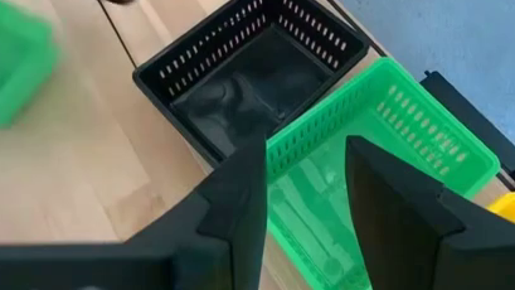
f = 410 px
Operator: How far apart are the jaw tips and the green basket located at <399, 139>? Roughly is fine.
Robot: 26 cm
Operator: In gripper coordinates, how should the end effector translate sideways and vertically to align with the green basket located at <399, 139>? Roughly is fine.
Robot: right 10 cm, down 11 cm
